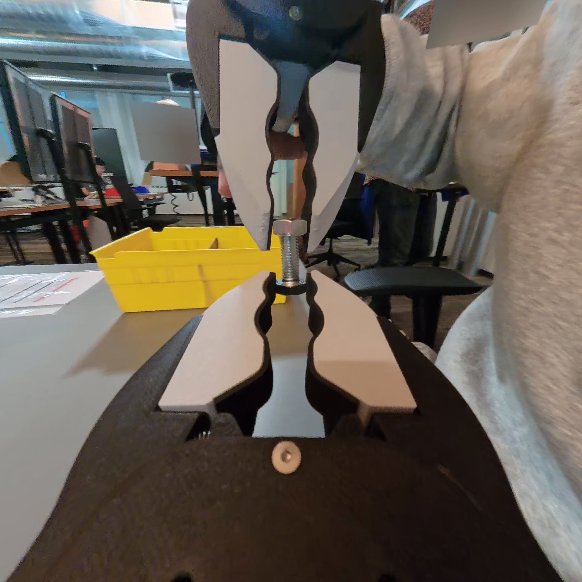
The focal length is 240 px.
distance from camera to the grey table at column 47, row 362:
28.7 centimeters
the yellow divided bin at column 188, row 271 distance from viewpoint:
37.0 centimeters
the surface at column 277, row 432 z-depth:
20.9 centimeters
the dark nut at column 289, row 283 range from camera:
12.8 centimeters
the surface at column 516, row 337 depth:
17.9 centimeters
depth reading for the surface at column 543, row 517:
15.2 centimeters
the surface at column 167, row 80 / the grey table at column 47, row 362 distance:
679.9 centimeters
